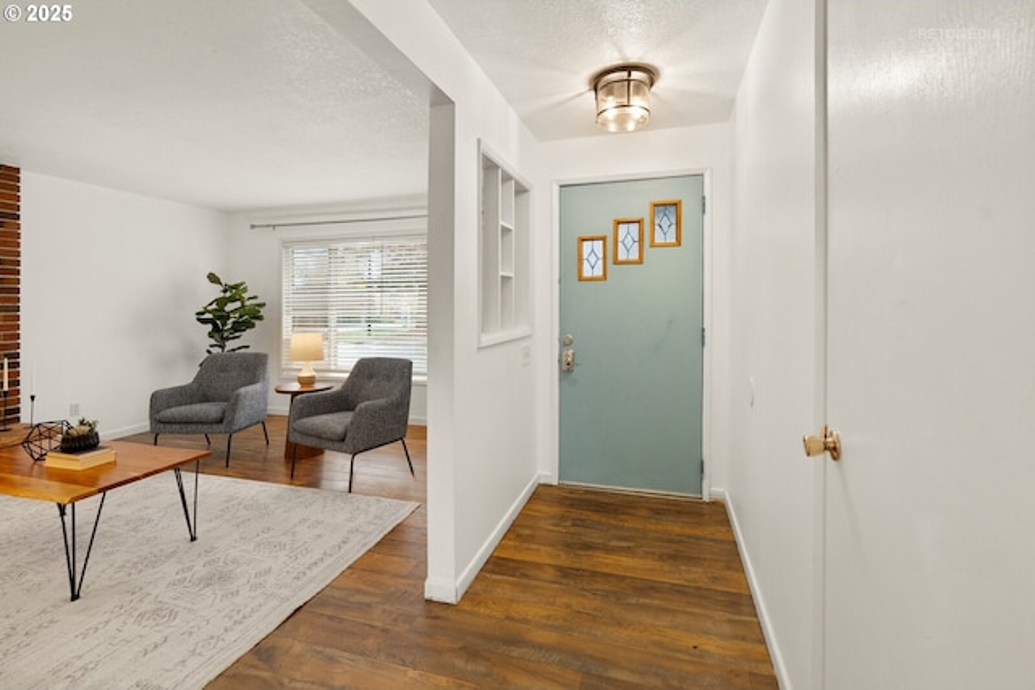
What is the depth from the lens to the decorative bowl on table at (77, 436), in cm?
242.6
